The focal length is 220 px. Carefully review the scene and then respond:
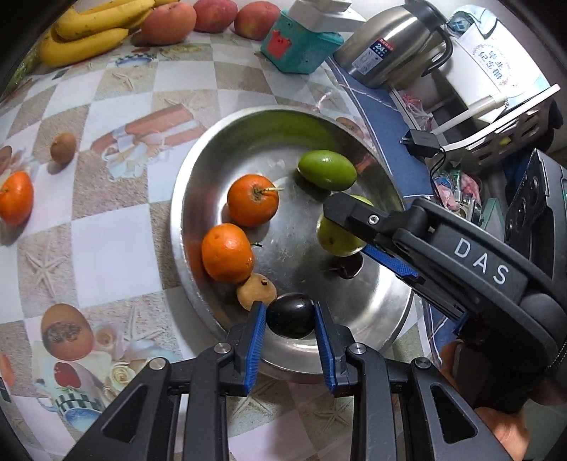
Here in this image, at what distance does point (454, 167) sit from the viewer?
0.420 metres

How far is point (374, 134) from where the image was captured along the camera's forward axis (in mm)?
290

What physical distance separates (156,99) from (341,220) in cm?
19.7

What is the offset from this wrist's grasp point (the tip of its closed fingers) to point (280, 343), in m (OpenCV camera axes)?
(-0.005, 0.033, 0.017)

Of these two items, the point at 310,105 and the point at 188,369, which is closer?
the point at 188,369

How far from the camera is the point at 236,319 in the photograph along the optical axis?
0.133 meters

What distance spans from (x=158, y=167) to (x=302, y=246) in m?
0.134

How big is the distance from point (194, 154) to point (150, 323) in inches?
4.39

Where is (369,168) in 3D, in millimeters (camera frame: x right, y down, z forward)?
(92, -90, 218)

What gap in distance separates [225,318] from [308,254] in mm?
91

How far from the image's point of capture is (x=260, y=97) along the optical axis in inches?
7.59

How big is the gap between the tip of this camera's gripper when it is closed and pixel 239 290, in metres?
0.031

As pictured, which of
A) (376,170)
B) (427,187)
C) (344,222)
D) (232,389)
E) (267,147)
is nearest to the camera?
(232,389)

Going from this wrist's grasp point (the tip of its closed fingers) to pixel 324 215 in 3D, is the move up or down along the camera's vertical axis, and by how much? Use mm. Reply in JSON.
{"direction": "up", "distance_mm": 55}

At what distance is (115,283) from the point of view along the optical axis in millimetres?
109

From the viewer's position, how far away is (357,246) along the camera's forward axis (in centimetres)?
13.4

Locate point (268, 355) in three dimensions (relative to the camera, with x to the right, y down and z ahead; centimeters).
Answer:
(-1.2, 6.5, 12.4)

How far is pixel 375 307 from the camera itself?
0.654 ft

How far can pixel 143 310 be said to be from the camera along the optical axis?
115 millimetres

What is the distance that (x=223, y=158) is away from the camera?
14.6cm

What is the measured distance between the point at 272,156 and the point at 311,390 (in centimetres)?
20.8

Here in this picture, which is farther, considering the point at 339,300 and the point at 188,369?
the point at 339,300

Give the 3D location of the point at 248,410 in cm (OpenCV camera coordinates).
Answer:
(-2.9, 12.0, 13.0)

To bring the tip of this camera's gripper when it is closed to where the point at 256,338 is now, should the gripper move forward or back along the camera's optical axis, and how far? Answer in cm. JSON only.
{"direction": "back", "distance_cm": 4.5}

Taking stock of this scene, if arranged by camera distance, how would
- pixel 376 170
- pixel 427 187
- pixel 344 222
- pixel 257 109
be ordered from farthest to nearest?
pixel 427 187
pixel 376 170
pixel 257 109
pixel 344 222

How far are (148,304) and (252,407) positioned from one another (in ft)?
0.349
